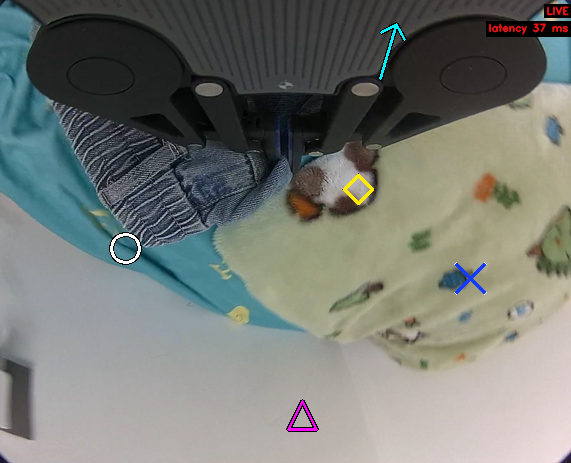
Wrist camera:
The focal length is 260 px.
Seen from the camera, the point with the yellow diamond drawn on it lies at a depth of 9.2 inches.
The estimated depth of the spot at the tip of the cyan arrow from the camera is 1.4 inches.
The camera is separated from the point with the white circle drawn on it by 11.0 inches.
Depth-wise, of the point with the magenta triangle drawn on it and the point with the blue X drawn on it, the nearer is the point with the blue X drawn on it.
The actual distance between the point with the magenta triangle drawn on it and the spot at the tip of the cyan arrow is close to 25.3 inches.
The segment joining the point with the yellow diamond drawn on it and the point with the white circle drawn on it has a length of 10.7 inches.
